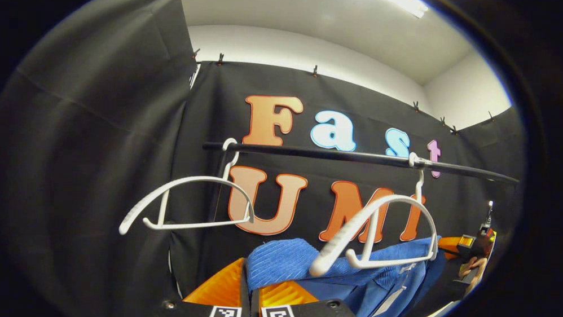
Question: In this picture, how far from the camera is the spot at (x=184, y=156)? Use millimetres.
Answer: 692 millimetres

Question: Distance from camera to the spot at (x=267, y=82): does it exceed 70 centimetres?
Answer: yep

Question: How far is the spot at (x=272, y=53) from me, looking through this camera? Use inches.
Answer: 44.8 inches

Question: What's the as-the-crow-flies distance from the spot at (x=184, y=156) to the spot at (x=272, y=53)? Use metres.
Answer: 1.052 metres

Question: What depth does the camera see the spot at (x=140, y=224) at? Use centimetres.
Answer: 43.8 centimetres

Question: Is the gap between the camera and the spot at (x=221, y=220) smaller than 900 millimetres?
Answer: yep

